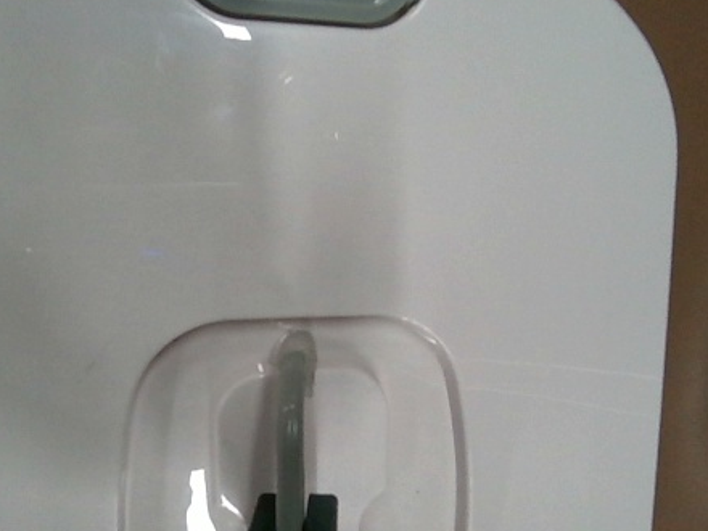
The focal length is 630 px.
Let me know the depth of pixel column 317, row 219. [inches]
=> 6.3 in
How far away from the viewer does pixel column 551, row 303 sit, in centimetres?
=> 17.7 cm
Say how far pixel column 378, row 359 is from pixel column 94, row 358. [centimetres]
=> 7.4 cm
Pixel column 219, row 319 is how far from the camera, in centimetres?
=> 15.9 cm
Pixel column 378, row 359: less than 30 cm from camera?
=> yes
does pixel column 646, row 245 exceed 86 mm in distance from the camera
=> yes
